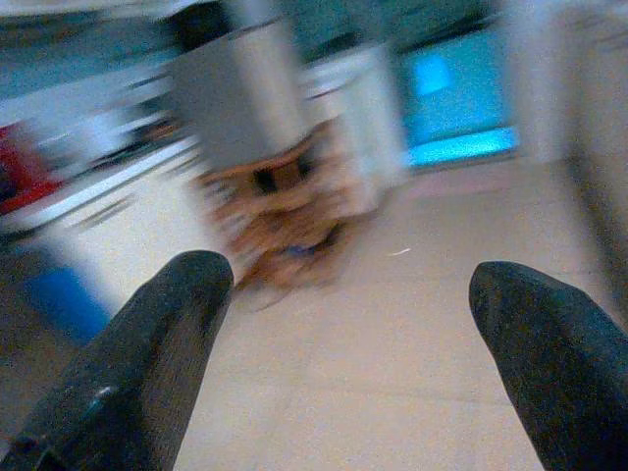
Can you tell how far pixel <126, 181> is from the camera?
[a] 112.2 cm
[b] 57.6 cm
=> a
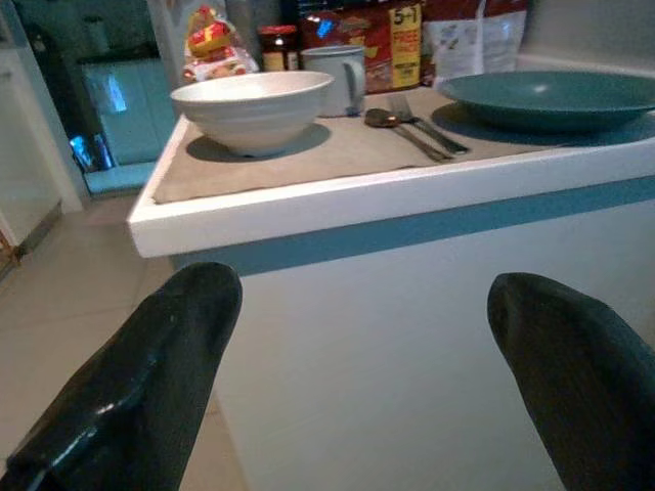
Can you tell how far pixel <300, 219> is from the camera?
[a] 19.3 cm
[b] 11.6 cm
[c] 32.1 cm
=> c
